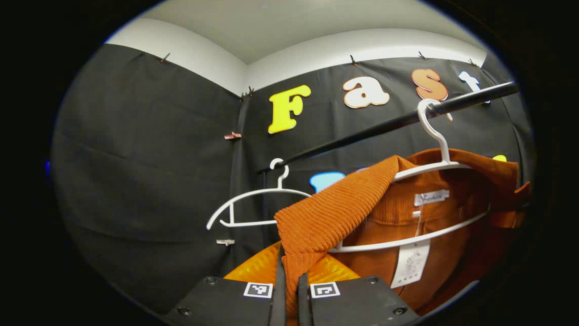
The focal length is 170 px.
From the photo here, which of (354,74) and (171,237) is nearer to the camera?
(171,237)

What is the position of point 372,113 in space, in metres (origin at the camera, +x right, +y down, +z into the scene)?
(0.375, -0.258, 0.641)

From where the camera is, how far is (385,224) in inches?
5.25

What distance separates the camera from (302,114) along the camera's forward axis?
0.825m

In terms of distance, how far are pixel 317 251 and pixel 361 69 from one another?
0.992m

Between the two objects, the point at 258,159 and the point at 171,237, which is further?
the point at 258,159

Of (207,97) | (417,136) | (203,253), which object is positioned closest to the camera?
(417,136)

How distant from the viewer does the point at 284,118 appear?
875 mm

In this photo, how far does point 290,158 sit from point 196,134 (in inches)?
26.81

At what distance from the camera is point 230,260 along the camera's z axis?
30.27 inches

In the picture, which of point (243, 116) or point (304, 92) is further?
point (243, 116)

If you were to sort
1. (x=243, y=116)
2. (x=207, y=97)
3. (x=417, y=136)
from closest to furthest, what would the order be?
(x=417, y=136) → (x=207, y=97) → (x=243, y=116)

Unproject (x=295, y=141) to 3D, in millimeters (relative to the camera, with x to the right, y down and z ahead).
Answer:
(30, -123, 807)

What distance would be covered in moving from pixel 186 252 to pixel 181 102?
3.008ft

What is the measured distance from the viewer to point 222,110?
3.204 ft

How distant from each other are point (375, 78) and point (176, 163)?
1131mm

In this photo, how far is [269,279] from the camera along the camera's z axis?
0.068m

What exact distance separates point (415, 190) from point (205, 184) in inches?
35.20

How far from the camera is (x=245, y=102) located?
1.105 m

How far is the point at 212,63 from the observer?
1132 mm

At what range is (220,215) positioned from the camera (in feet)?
2.694

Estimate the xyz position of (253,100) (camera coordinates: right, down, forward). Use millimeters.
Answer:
(-259, -510, 1066)

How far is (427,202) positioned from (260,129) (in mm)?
935
